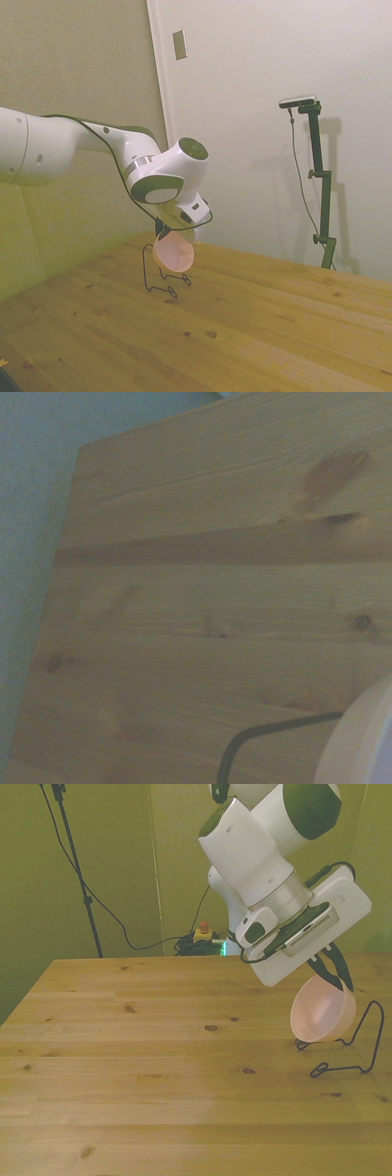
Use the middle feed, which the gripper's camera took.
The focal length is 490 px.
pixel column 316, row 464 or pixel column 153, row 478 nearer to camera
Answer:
pixel column 316, row 464
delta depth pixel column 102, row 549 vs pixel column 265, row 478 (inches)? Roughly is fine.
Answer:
5 inches
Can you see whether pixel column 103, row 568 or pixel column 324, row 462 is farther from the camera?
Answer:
pixel column 103, row 568
